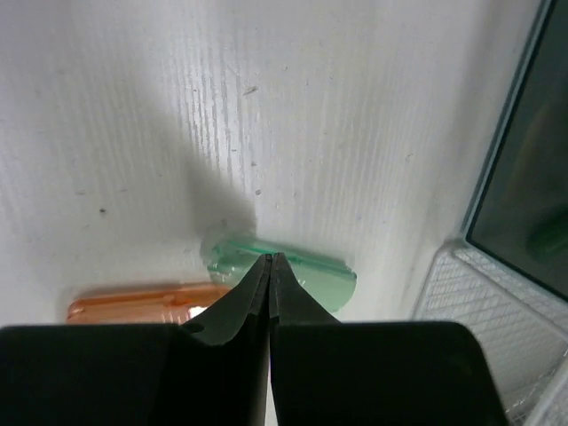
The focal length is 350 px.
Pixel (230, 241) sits 16 centimeters from the camera.
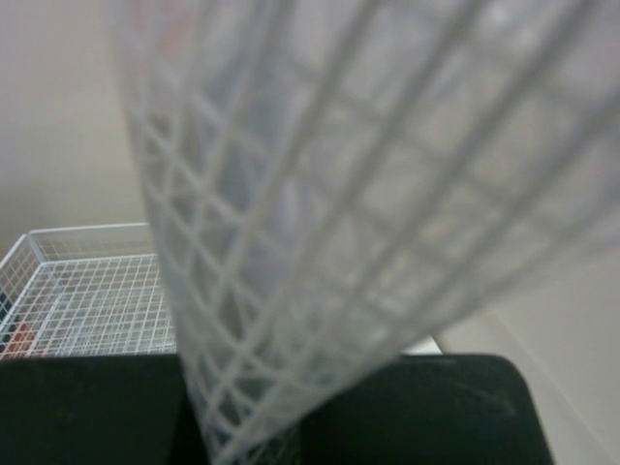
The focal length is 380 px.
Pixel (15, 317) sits 40 centimeters from the camera.
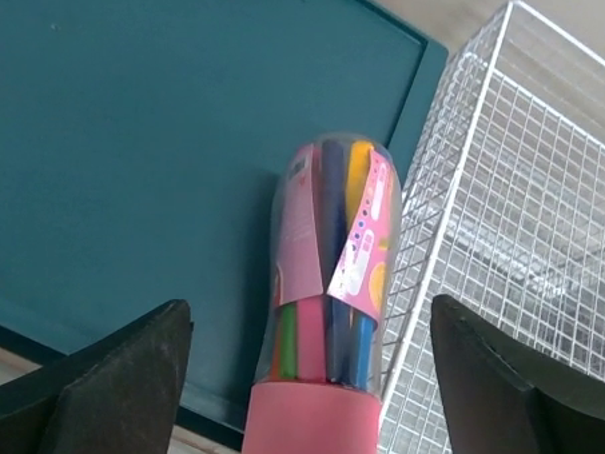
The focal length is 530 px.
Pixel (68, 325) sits 18 centimeters from the camera.
